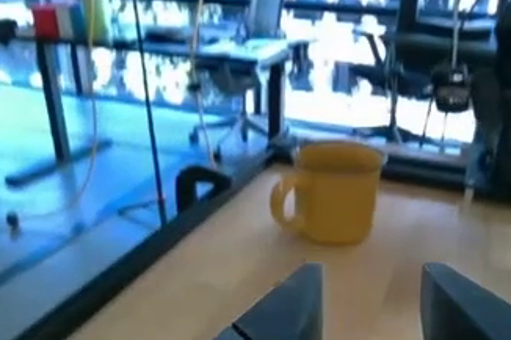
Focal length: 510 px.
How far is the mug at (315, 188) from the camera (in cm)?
58.2
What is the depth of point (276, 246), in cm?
58.5
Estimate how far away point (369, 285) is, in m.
0.524
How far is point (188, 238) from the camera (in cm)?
59.0
